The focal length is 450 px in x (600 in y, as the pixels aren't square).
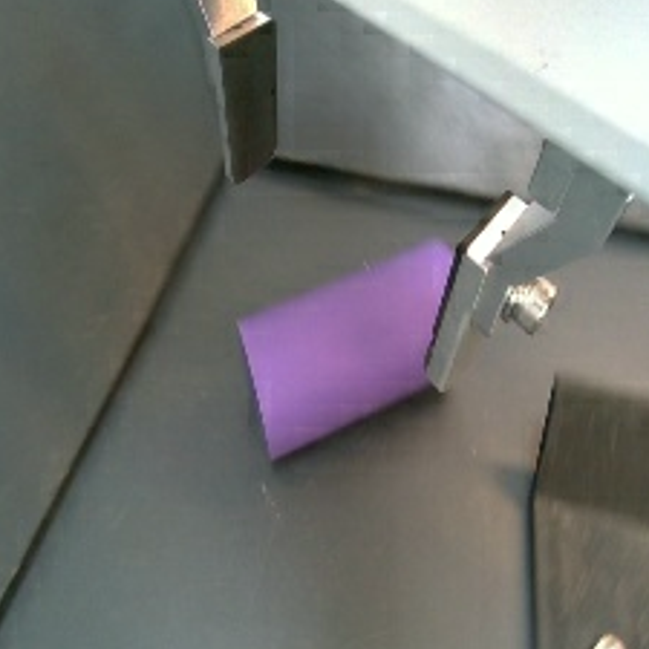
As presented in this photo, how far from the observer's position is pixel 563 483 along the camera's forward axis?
0.196 metres

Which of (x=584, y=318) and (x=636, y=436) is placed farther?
(x=584, y=318)

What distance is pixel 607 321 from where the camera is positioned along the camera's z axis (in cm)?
25.6

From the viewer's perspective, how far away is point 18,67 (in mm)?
219

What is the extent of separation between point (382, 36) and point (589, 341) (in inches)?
7.43

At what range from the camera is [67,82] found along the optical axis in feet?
0.778

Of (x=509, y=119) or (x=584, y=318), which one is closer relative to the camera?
(x=584, y=318)

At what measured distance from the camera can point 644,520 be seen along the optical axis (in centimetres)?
19.1

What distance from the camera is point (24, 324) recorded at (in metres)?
0.200

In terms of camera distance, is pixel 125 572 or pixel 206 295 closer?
pixel 125 572

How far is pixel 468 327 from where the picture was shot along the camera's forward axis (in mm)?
128

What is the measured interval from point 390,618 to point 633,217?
0.232 metres

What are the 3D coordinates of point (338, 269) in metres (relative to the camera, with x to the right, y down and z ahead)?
(0.009, -0.025, 0.275)

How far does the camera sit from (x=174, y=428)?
0.727 ft

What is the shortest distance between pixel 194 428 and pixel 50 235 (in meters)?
0.100

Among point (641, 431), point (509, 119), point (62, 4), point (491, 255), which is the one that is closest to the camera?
point (491, 255)

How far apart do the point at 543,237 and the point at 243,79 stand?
9.7 centimetres

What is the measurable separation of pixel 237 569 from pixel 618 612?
0.151 meters

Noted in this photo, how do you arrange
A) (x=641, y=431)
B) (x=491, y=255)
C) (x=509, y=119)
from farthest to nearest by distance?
(x=509, y=119) → (x=641, y=431) → (x=491, y=255)

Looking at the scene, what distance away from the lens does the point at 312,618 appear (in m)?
0.180

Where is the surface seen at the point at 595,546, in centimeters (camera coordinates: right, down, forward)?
(11.2, 6.9, 18.8)

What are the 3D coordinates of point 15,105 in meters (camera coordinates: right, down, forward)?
(-0.151, -0.080, 0.215)

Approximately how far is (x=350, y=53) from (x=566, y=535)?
0.245 metres
